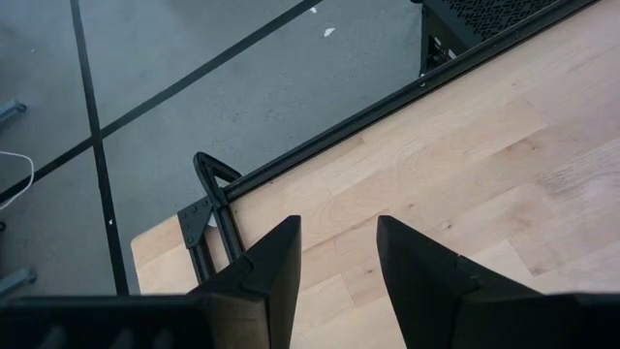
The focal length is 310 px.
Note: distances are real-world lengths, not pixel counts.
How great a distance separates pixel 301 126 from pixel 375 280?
3.798ft

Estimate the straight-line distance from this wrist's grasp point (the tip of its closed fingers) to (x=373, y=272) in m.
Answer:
0.310

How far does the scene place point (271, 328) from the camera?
2.48 inches

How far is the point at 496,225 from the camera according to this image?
36.8 centimetres

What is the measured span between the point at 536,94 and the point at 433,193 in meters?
0.180

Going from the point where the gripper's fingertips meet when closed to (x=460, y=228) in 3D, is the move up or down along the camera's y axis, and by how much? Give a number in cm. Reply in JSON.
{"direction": "down", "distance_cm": 4.3}

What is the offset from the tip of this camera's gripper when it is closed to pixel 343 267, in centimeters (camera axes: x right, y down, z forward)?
(3.0, 9.8, 29.8)

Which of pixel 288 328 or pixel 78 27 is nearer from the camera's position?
pixel 288 328

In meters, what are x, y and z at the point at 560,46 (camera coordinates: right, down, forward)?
(0.318, -0.168, 0.398)

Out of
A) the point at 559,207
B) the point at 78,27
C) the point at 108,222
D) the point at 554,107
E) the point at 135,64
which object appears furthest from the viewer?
the point at 78,27

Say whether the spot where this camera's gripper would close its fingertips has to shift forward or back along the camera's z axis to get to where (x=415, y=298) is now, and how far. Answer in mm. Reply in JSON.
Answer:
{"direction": "back", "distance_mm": 33}

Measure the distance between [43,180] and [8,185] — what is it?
0.323 metres

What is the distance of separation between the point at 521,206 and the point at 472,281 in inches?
14.63

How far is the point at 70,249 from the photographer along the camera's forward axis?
5.705 feet

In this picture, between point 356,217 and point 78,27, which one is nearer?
point 356,217

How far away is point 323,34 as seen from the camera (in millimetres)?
1583

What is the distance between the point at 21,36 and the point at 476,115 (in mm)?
3440

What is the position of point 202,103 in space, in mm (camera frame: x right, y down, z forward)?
(-599, -404, 1710)

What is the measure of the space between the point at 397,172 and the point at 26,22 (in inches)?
135.14

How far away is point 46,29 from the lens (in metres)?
2.400

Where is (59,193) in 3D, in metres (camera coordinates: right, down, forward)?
(-1.537, 0.099, 1.884)

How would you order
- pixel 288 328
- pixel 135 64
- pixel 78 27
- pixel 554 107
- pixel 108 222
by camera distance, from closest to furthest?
pixel 288 328, pixel 554 107, pixel 108 222, pixel 135 64, pixel 78 27

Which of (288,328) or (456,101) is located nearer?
(288,328)

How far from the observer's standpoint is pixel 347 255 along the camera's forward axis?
410 mm

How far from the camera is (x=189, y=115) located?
1.717 metres

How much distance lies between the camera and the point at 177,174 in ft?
5.379

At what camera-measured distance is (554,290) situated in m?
0.335
